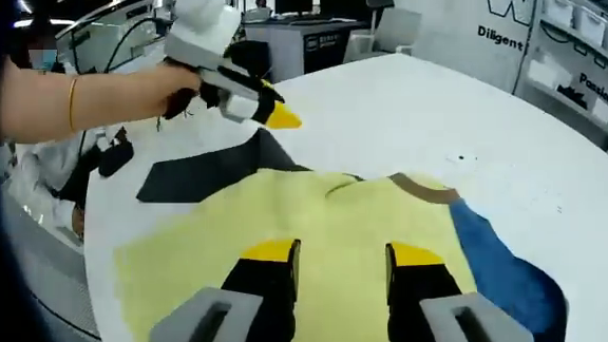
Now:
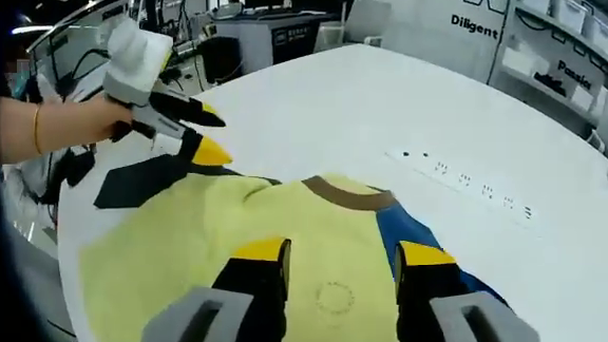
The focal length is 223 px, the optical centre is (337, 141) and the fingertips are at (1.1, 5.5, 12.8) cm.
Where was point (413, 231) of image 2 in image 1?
[476, 224]
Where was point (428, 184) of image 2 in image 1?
[482, 183]
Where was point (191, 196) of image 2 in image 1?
[262, 192]
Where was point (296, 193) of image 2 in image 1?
[383, 188]
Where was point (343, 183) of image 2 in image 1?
[423, 179]
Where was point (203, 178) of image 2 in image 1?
[276, 174]
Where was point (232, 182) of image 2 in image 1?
[312, 177]
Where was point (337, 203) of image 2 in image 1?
[419, 197]
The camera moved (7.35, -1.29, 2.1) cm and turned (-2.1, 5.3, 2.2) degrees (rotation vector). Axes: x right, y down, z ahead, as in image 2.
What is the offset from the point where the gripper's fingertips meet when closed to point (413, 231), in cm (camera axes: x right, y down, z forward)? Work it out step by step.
Same point in image 1: (476, 224)
Lens distortion: too large to triangulate
Depth ≈ 21.6 cm
Right of the camera ≈ 8.1 cm
Down from the camera ≈ 9.7 cm
Offset = (right, down, depth) − fingertips = (8.1, 9.7, 21.6) − (1.1, 5.5, 12.8) = (7.0, 4.2, 8.8) cm
Is that point where the fingertips would close? no
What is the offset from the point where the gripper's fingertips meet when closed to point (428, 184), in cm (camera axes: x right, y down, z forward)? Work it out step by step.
Same point in image 1: (482, 183)
Lens distortion: too large to triangulate
Depth ≈ 28.8 cm
Right of the camera ≈ 12.5 cm
Down from the camera ≈ 5.9 cm
Offset = (right, down, depth) − fingertips = (12.5, 5.9, 28.8) − (1.1, 5.5, 12.8) = (11.4, 0.4, 16.0) cm
Is that point where the fingertips would close? no
